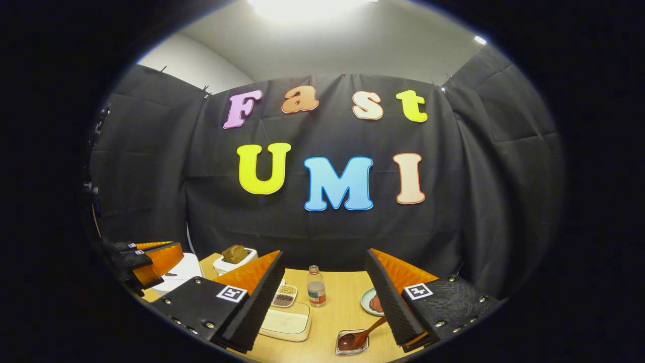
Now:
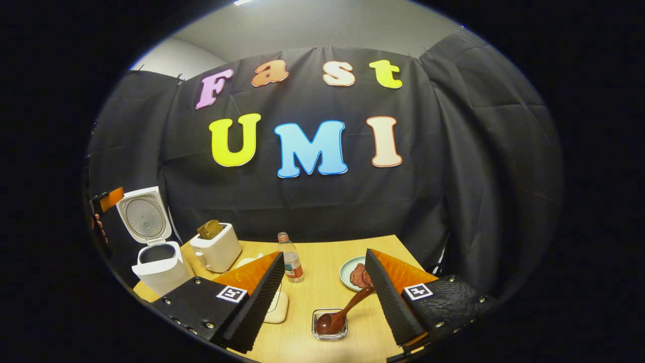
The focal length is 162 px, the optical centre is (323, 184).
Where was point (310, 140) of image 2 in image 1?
[339, 175]
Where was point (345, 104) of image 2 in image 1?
[374, 139]
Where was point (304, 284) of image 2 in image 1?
[325, 308]
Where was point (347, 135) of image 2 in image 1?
[375, 172]
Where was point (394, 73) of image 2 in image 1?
[419, 105]
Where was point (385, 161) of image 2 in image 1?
[409, 198]
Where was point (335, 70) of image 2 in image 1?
[364, 101]
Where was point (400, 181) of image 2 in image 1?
[421, 217]
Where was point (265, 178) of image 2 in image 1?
[291, 208]
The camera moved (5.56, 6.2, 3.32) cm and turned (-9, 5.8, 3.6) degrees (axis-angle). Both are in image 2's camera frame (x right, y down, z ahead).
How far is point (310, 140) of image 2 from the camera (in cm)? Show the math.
Match in image 1: (339, 175)
Lens distortion: too large to triangulate
Depth by eye ≈ 76.7 cm
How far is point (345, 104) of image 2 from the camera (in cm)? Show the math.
Match in image 1: (374, 139)
Lens distortion: too large to triangulate
Depth by eye ≈ 75.3 cm
